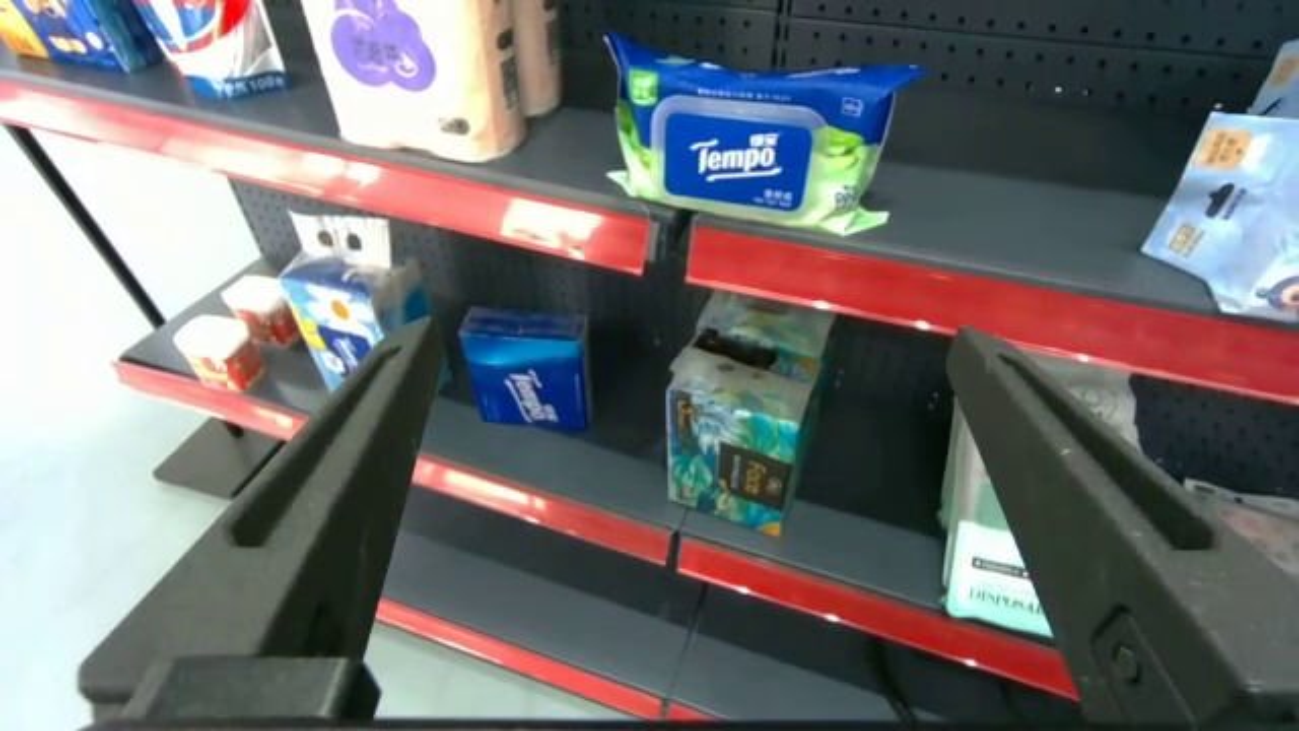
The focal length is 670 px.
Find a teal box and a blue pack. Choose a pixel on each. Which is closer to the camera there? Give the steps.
Teal box: pixel (737, 407), depth ≈ 62.3 cm
Blue pack: pixel (751, 145), depth ≈ 42.6 cm
Comparison: 42.6 < 62.3
Closer to the camera: blue pack
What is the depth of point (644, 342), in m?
0.973
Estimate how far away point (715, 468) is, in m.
0.695
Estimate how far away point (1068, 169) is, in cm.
51.6
